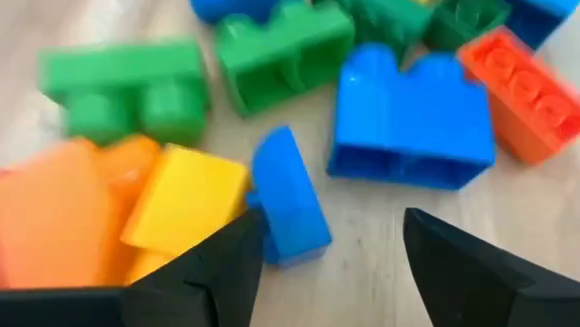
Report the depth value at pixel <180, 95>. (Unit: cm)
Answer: 13.9 cm
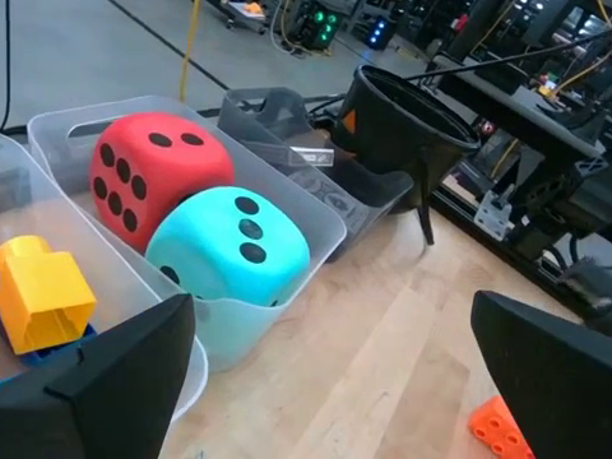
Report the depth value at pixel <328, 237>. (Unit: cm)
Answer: 31.4 cm
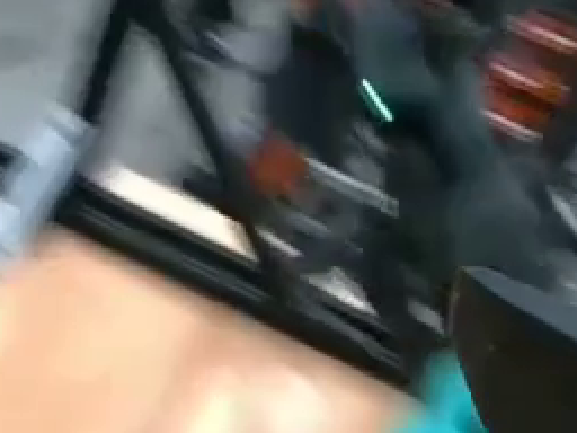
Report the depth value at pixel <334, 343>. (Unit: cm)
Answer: 64.7 cm
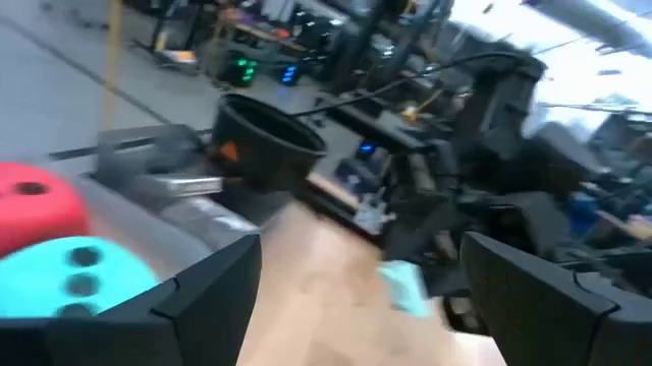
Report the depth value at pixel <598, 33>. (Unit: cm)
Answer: 388.0 cm
